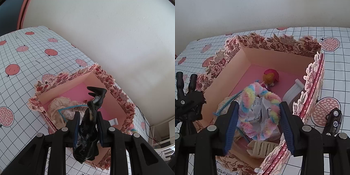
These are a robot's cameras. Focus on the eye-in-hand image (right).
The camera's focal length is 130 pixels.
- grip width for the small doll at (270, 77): 1.5 inches.
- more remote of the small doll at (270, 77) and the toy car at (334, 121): The small doll.
